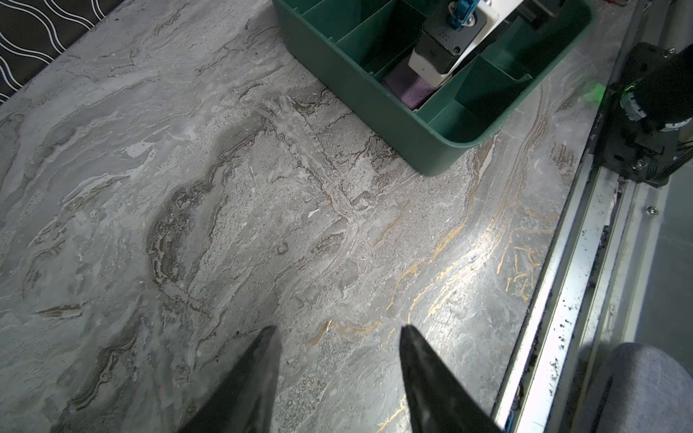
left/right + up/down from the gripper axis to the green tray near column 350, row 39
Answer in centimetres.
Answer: right by 1.5 centimetres; up by 12.1 centimetres
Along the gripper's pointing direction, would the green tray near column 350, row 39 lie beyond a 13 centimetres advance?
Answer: yes
